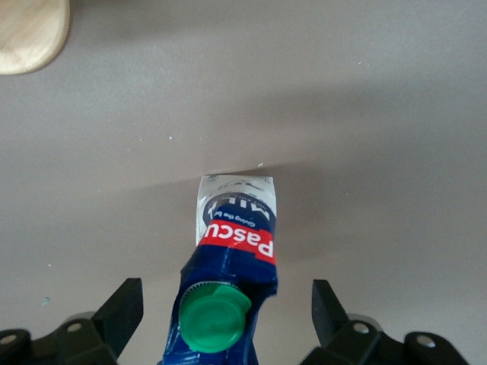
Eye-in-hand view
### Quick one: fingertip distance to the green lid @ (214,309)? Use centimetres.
3.2 centimeters

